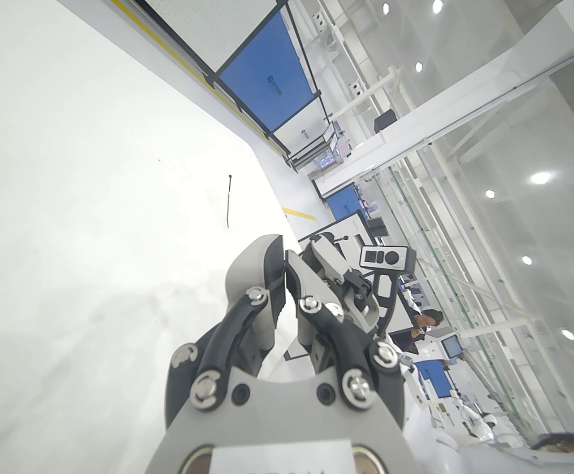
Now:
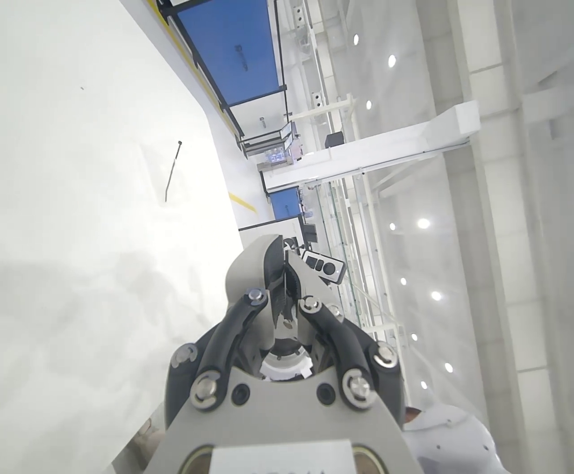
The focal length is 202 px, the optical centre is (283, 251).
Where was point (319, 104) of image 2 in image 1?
[359, 92]
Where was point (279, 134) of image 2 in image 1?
[322, 139]
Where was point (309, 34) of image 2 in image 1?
[333, 32]
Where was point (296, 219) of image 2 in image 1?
[355, 215]
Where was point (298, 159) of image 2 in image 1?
[348, 155]
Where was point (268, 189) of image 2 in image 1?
[323, 195]
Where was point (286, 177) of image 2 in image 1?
[339, 177]
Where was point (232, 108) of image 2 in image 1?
[275, 133]
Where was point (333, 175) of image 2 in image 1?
[392, 157]
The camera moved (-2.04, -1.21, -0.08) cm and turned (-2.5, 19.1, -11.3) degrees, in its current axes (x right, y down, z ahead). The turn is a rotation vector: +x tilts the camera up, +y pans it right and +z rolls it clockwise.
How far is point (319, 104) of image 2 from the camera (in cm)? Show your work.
In image 1: (359, 92)
Lens distortion: small
Without the rotation = (359, 92) rotated by (2.5, -19.1, 11.3) degrees = (318, 103)
Disparity in x = 318 - 319 = -1 px, too small to triangulate
Depth ~ 424.2 cm
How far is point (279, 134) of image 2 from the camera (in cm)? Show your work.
In image 1: (322, 139)
Lens distortion: small
Without the rotation = (322, 139) rotated by (2.5, -19.1, 11.3) degrees = (277, 134)
Disparity in x = 277 - 279 = -2 px, too small to triangulate
Depth ~ 363.1 cm
